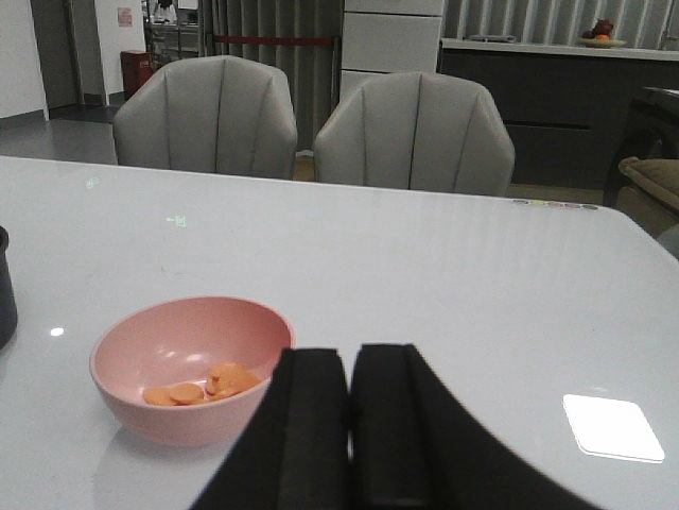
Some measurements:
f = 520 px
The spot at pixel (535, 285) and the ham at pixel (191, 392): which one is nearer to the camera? the ham at pixel (191, 392)
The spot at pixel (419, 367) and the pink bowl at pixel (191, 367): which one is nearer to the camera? the spot at pixel (419, 367)
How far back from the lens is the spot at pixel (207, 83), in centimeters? 144.6 cm
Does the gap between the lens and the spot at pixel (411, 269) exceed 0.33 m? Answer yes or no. yes
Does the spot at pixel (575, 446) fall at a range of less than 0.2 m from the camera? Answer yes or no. no
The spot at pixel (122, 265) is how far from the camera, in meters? 0.596 m
